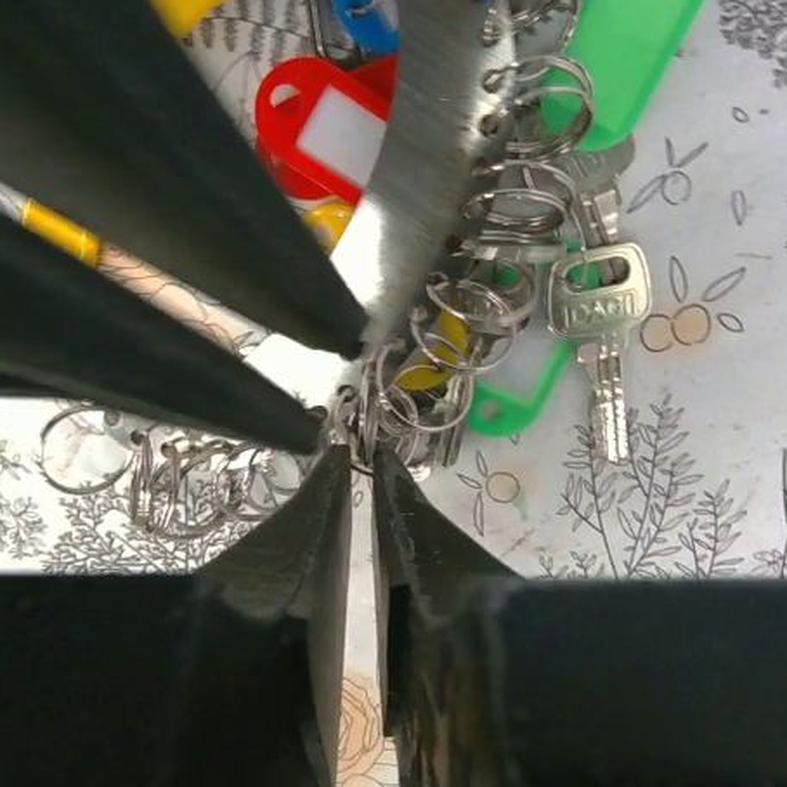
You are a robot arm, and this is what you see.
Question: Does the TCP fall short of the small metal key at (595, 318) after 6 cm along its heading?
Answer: No

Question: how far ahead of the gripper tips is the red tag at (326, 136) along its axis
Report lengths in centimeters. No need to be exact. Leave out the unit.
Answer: 5

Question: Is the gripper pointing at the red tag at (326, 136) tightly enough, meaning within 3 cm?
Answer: No

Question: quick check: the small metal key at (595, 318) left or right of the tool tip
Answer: right

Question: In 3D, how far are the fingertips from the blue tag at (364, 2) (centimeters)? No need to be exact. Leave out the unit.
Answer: 10

